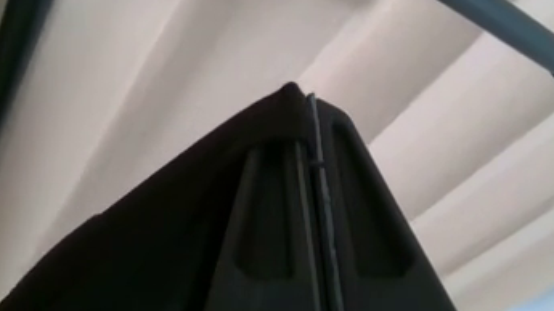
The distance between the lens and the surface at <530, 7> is 53 centimetres.
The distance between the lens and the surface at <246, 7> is 53 centimetres.
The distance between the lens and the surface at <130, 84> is 63 centimetres.
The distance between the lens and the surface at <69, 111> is 60 centimetres.
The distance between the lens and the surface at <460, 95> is 62 centimetres.
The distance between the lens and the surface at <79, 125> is 65 centimetres.
